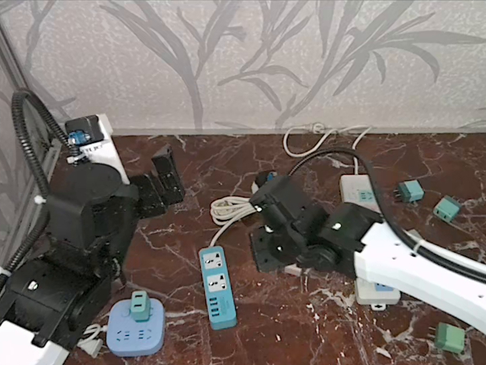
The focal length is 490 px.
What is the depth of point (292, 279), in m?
0.989
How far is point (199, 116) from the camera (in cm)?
126.1
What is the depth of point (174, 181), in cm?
61.1
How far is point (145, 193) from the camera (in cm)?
60.0
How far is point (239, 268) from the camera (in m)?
1.009
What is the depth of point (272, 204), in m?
0.637
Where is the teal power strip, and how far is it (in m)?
(223, 316), 0.911 m
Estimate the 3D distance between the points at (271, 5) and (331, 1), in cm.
12.5
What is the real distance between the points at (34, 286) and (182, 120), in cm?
84.2
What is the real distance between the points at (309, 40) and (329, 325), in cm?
60.5
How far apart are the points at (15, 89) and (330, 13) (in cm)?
72.5
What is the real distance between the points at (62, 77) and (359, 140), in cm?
72.5
